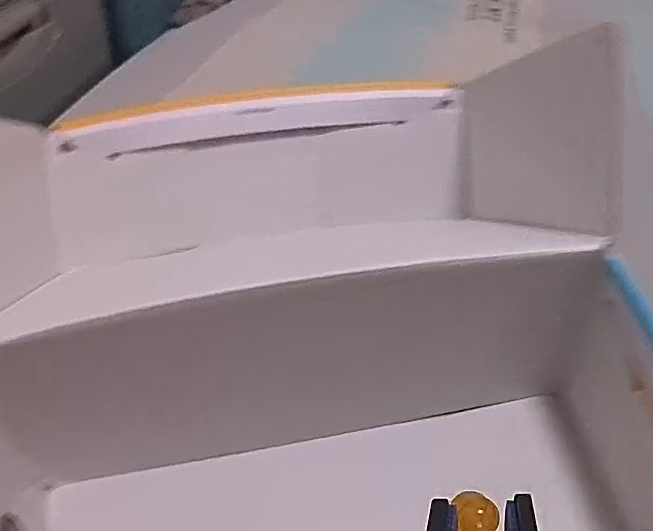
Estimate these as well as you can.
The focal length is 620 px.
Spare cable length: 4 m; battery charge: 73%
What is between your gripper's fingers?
A small, round, amber-coloured object
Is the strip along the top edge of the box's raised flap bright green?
No, it's yellow-orange
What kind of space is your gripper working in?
Inside an open white cardboard box
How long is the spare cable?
4 m
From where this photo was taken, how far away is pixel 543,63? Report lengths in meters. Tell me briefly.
Pixel 543,63 lies at roughly 0.350 m from the camera.
